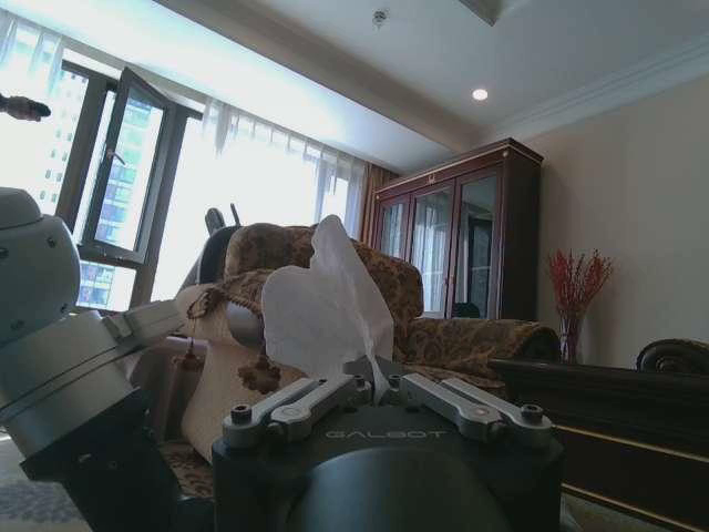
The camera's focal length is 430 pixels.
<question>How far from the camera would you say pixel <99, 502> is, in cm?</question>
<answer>24.1</answer>
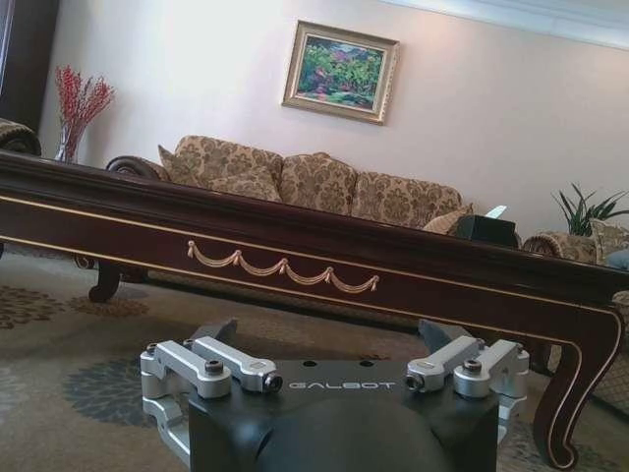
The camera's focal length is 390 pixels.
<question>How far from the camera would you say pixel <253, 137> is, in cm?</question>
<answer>297.0</answer>
